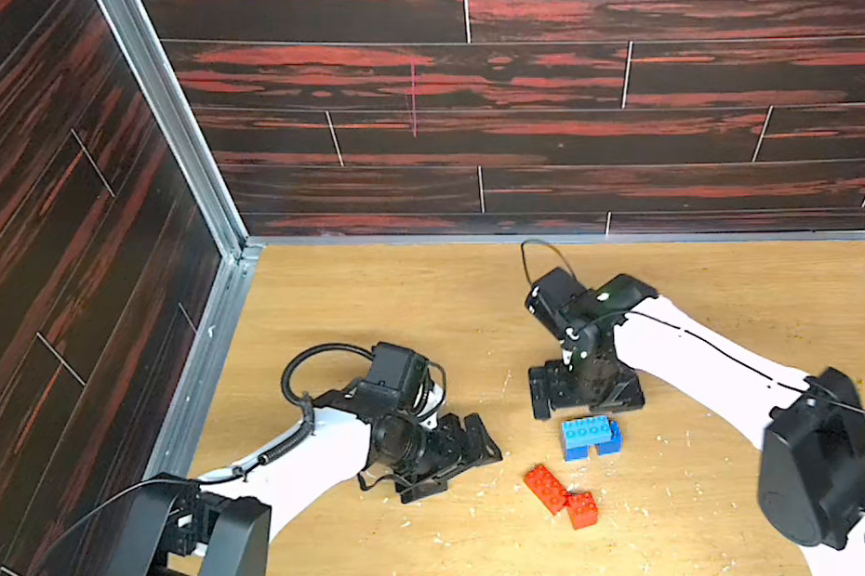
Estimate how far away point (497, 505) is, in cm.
91.9
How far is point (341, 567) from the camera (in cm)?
87.0
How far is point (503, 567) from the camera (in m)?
0.87
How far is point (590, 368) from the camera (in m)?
0.75
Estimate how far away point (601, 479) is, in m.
0.94
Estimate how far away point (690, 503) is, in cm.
91.8
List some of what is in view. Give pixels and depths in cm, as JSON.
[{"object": "red 2x2 brick", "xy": [584, 510], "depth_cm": 87.4}, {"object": "red 2x4 brick", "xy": [550, 492], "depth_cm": 91.0}]
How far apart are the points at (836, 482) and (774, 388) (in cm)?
9.2
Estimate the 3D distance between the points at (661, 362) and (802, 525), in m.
0.18
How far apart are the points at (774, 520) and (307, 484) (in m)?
0.40
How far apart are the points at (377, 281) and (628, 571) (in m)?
0.62
